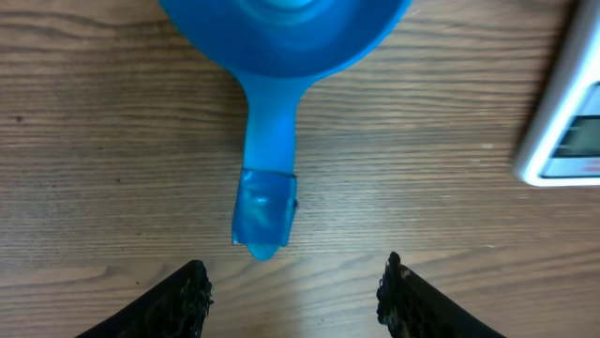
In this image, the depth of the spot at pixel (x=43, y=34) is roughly 0.14 metres.
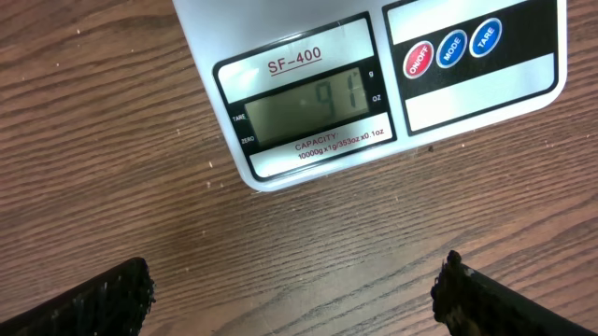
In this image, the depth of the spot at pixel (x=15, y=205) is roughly 0.16 metres.
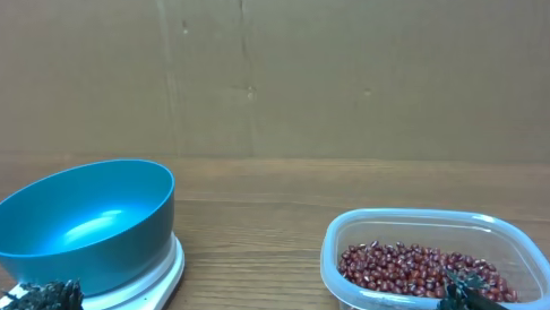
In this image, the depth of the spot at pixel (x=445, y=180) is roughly 0.54 metres.
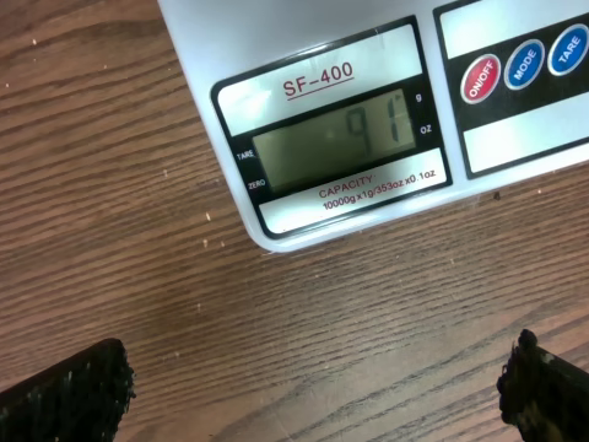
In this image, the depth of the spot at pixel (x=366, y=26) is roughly 0.12 metres.
